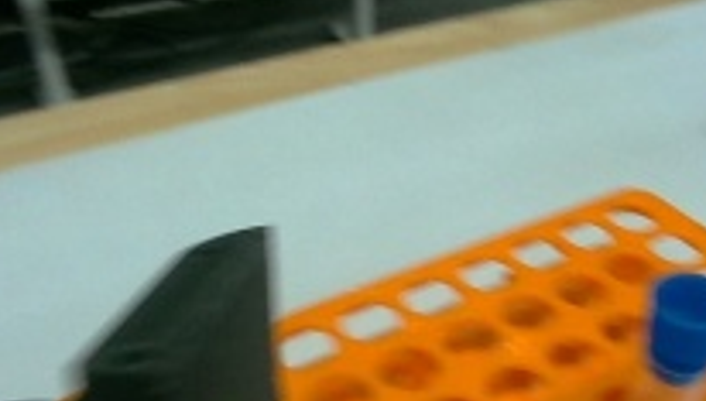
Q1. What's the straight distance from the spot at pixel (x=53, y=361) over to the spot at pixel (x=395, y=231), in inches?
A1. 6.0 inches

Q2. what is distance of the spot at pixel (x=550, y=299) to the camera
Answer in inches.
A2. 9.3 inches

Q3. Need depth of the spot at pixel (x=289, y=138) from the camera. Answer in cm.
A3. 41.9 centimeters

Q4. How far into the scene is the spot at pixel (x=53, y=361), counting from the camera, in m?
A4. 0.288 meters

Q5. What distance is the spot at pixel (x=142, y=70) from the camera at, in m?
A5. 1.926 meters

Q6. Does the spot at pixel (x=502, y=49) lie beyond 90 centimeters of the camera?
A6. no

